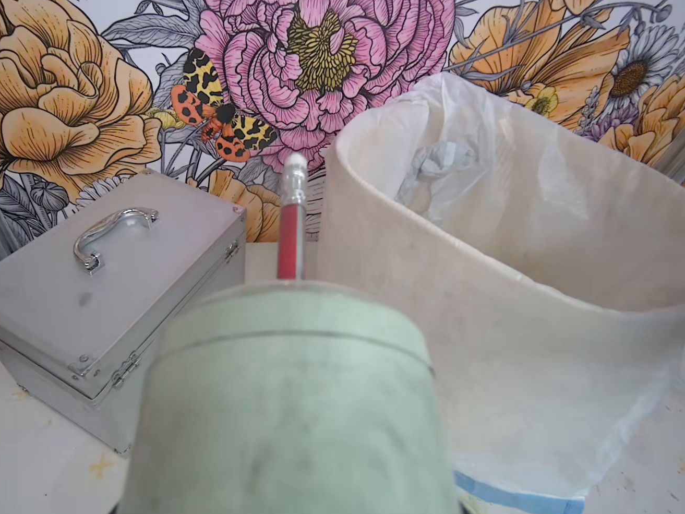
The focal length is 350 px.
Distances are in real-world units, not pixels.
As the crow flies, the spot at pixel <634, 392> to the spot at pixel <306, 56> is 45.4 cm.
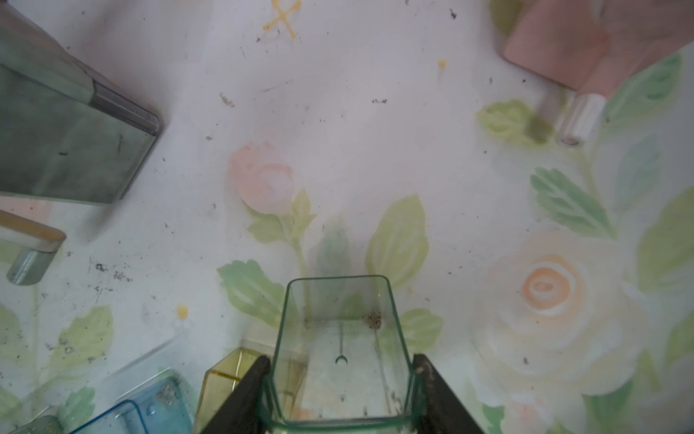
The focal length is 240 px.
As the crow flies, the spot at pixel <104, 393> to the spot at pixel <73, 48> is 20.5 cm.
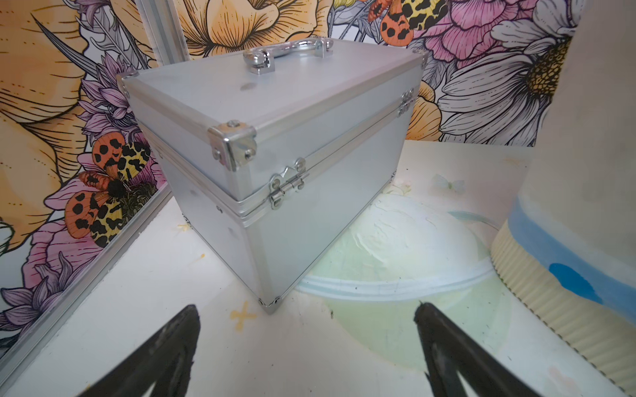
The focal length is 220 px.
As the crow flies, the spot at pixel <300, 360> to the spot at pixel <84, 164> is 32.6 cm.
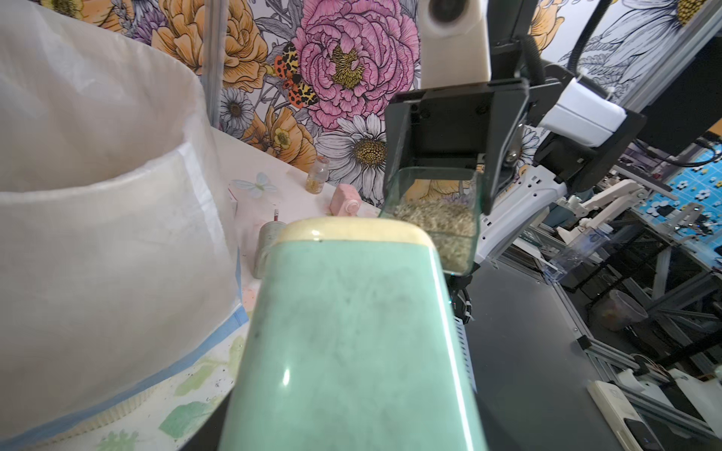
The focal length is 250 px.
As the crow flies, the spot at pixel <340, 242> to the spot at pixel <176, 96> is 28.3 cm.
